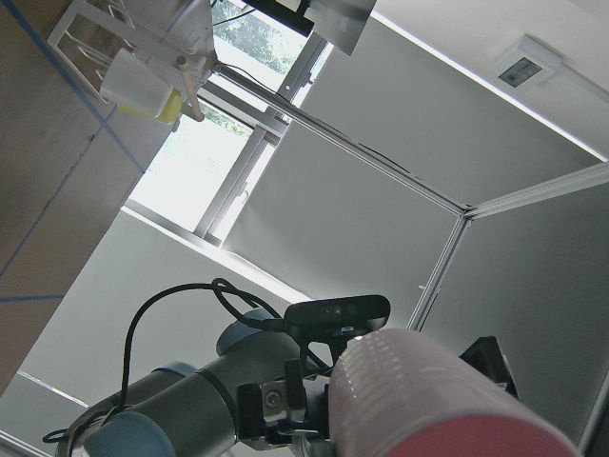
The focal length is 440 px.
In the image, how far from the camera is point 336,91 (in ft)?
8.976

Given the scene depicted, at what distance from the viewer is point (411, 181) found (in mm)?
1372

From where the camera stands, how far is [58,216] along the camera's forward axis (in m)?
0.906

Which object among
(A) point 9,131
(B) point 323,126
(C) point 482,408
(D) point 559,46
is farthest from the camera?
(D) point 559,46

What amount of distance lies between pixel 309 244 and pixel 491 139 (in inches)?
53.03

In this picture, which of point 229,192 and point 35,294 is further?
point 229,192

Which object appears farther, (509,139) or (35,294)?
(509,139)

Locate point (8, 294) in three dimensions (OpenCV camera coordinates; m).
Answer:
(-0.592, 0.127, 0.879)

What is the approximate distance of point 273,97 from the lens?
1318 mm

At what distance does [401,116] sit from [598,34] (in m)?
1.063

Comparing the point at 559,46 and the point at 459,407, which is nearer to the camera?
the point at 459,407

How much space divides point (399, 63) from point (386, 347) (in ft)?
9.365

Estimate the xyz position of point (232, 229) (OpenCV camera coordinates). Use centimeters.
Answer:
(-41.1, -0.6, 251.7)

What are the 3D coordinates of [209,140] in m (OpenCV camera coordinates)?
(-0.591, -0.563, 2.748)

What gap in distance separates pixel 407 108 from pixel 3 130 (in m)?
2.480

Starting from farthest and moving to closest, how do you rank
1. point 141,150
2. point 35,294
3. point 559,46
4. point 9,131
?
1. point 559,46
2. point 141,150
3. point 35,294
4. point 9,131

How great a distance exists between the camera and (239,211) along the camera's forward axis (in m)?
2.551

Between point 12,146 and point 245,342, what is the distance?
1.594 ft

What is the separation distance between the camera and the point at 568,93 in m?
2.492

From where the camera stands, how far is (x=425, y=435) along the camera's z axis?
150 mm

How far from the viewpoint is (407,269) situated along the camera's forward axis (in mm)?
2612

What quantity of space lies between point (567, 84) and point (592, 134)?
49.2cm

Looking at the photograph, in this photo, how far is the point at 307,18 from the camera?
1.110 metres
